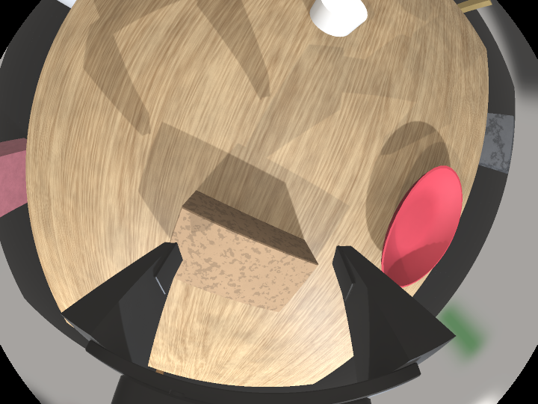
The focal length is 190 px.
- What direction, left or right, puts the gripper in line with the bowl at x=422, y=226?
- I'm going with right.
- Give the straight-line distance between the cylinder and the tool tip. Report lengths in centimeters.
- Close to 19.2cm.
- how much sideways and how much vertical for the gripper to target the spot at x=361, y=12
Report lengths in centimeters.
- 8.7cm right and 18.4cm up.
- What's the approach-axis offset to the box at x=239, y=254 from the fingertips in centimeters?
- About 1.9cm along the axis.
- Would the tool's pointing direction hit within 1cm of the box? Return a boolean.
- False
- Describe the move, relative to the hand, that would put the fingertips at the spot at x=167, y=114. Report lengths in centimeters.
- You'd move 7.8cm left, 8.4cm up and 6.5cm forward.
